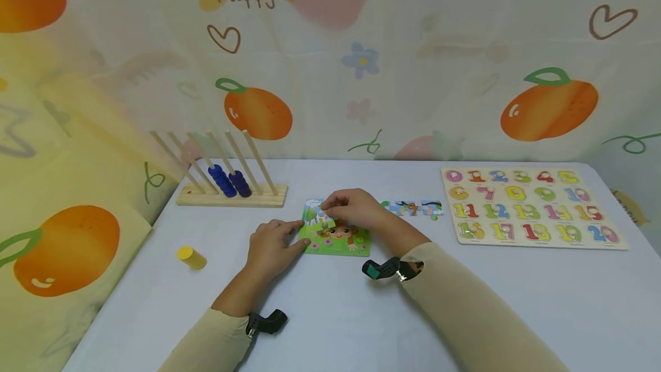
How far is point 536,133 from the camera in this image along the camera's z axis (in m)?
0.60

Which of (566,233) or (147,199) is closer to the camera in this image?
(566,233)

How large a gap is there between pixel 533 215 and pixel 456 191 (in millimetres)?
150

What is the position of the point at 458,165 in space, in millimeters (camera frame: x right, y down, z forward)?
(315, -57, 667)

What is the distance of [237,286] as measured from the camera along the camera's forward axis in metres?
0.45

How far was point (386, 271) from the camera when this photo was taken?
426 millimetres

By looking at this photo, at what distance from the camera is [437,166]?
26.34 inches

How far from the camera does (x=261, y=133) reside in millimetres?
668

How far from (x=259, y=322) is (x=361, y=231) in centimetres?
25.9

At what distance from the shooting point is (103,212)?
0.48m

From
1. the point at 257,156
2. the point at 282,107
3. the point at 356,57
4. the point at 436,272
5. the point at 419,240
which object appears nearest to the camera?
the point at 436,272

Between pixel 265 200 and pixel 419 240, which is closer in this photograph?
pixel 419 240

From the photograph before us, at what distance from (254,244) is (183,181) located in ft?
1.07

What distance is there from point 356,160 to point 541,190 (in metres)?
0.42

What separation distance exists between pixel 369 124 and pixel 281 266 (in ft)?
1.25

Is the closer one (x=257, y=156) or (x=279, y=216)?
(x=257, y=156)

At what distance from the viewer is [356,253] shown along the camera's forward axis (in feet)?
1.73

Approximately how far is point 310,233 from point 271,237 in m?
0.09

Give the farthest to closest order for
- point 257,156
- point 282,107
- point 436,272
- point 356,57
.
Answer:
point 282,107, point 257,156, point 356,57, point 436,272

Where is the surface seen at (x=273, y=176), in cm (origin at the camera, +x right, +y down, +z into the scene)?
(-14.9, -2.8, 71.2)

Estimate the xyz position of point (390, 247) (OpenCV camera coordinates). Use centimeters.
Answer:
(9.9, 11.4, 45.0)

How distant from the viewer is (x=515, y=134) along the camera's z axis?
61.2cm

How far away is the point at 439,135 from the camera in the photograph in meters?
0.64
